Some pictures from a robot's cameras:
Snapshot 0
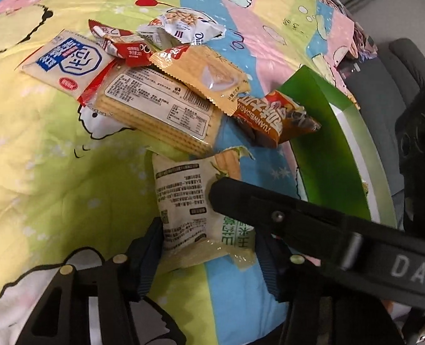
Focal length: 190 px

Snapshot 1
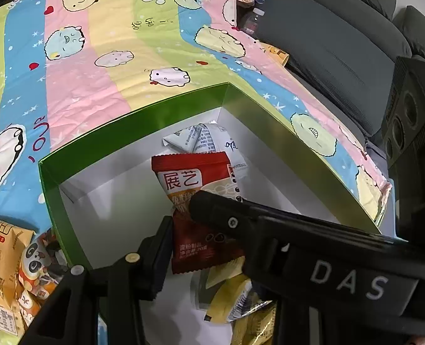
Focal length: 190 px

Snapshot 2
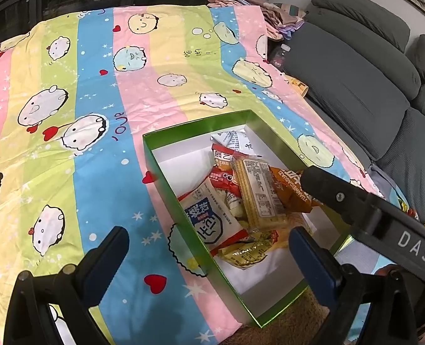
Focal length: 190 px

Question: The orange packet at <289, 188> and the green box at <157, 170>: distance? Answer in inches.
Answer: Around 6.4 inches

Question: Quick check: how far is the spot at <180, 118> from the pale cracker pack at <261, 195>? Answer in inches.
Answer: Around 9.5 inches

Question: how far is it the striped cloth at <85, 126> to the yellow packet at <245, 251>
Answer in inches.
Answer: Around 14.6 inches

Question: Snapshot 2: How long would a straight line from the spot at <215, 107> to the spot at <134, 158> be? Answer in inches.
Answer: Around 9.1 inches

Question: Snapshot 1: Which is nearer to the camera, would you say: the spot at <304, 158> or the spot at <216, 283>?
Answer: The spot at <216, 283>

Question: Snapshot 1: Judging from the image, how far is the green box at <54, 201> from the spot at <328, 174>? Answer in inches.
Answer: Around 8.8 inches

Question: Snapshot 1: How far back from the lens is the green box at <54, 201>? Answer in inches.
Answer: Around 3.8 inches

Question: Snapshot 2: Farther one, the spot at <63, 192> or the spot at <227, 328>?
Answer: The spot at <63, 192>

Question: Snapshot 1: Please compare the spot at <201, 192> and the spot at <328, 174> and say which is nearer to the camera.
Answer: The spot at <201, 192>

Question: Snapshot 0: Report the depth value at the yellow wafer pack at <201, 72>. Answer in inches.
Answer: Around 5.5 inches

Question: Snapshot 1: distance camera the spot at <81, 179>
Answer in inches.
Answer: Around 5.6 inches

